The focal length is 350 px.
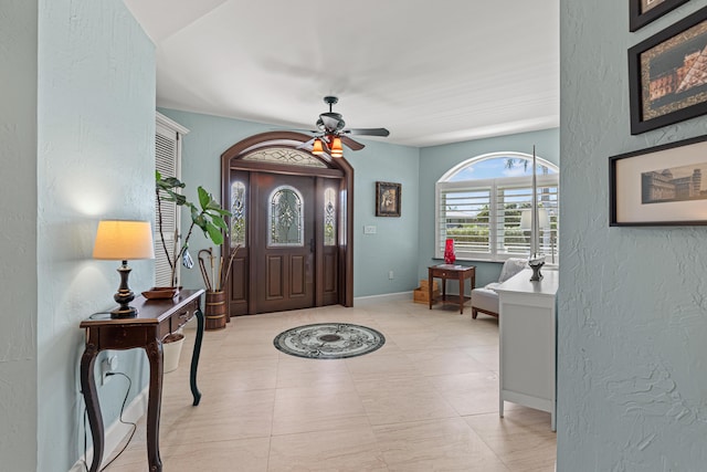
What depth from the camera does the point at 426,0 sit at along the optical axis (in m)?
2.16

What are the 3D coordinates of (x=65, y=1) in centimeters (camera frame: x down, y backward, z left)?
(-106, -157, 130)

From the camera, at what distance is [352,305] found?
214 inches

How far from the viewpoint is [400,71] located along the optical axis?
3.15m

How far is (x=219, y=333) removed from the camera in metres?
4.06

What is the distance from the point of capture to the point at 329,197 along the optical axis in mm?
5480

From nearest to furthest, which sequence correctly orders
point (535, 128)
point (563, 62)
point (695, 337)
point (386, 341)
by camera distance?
point (695, 337), point (563, 62), point (386, 341), point (535, 128)

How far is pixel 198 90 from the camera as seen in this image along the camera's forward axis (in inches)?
142

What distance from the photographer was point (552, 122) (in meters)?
4.52

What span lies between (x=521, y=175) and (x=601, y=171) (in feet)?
14.8

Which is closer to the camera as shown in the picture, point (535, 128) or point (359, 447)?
point (359, 447)

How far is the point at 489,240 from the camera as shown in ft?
17.7

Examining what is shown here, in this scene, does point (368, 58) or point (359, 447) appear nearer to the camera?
point (359, 447)

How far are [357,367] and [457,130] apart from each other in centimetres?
362

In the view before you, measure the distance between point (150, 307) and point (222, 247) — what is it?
8.59 feet

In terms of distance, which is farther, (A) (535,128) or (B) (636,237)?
(A) (535,128)

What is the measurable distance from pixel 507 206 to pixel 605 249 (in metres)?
4.54

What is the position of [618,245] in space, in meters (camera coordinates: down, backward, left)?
(0.03, -0.99, -0.75)

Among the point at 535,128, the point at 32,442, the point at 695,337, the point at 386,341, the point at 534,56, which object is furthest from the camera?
the point at 535,128

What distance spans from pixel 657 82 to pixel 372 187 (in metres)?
4.79

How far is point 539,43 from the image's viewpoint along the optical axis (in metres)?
2.66

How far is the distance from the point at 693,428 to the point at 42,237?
2.23 metres

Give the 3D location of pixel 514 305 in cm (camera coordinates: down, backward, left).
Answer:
(45, -225, -104)
